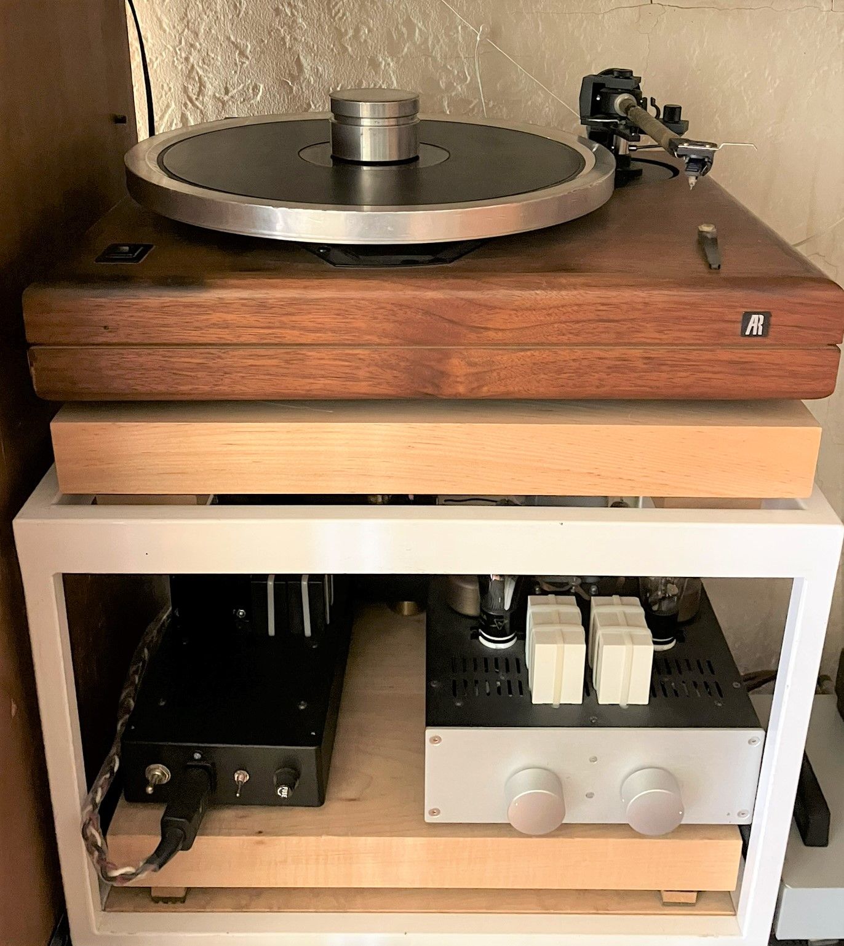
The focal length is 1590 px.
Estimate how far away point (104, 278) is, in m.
0.93
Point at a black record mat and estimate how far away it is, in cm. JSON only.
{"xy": [348, 182], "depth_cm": 99.6}
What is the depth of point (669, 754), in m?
1.05
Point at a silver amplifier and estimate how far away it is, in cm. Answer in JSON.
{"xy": [587, 738], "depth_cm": 105.2}
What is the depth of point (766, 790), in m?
1.04
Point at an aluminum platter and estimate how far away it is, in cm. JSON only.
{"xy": [368, 196], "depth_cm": 96.4}
